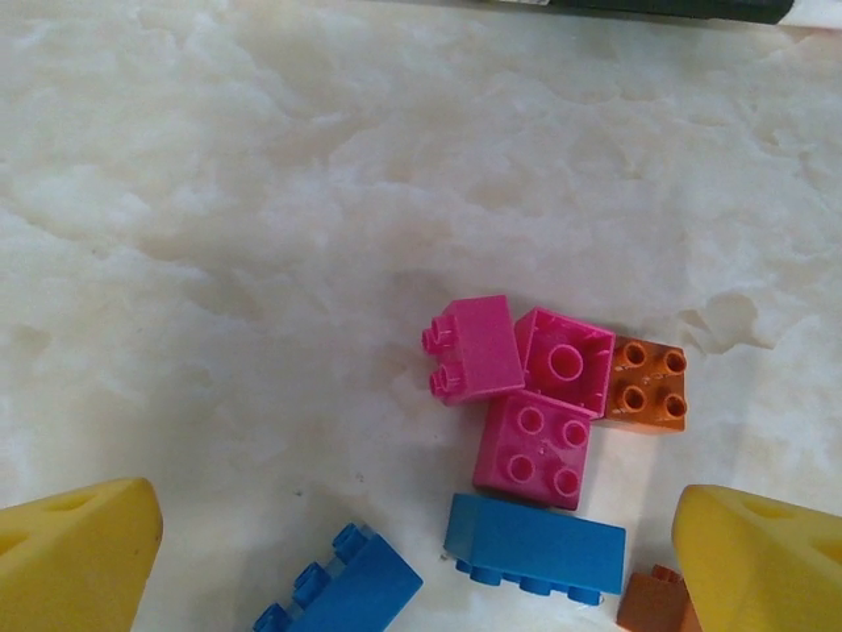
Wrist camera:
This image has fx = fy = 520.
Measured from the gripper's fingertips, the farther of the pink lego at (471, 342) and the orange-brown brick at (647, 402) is the orange-brown brick.
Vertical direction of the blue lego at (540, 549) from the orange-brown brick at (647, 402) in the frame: down
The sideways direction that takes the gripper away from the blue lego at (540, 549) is left.
